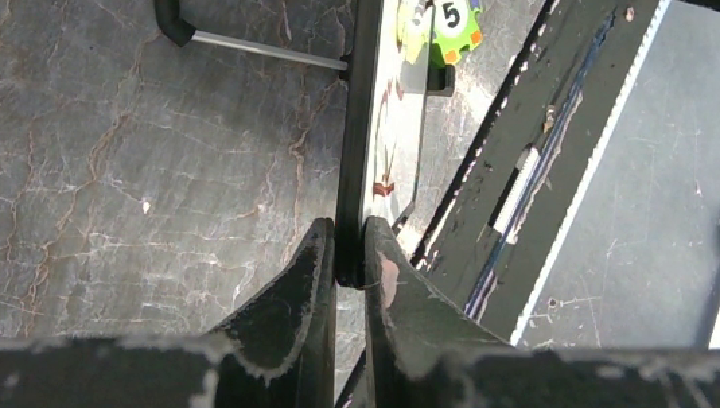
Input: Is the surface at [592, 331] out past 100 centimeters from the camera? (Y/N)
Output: N.
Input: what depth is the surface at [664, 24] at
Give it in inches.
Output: Approx. 20.4 inches.
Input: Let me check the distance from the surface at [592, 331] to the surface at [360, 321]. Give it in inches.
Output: Approx. 18.7 inches.
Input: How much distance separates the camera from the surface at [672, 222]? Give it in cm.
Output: Approx. 57.3 centimeters.
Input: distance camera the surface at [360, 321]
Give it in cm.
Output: Approx. 8.6 centimeters.
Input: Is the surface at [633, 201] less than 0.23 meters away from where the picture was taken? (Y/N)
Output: N.
